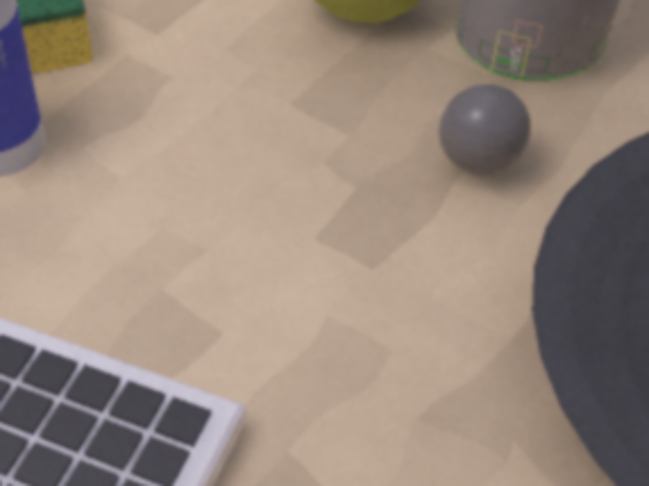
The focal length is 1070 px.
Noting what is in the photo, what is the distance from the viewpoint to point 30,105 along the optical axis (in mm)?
480

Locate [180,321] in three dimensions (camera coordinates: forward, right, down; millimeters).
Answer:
(439, -60, 32)

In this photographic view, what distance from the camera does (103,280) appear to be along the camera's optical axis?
0.452 meters

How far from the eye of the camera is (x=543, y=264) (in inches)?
17.35

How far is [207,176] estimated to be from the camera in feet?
1.629

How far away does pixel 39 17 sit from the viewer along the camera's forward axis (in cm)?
51.7

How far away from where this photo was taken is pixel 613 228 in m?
0.464

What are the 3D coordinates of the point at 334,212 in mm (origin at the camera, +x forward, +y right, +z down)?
(484, 4, -13)

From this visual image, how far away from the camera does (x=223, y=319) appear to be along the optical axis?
0.440 metres

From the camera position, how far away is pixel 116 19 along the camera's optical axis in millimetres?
574

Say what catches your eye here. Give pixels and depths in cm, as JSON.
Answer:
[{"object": "ball", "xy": [484, 128], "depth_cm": 47.4}]
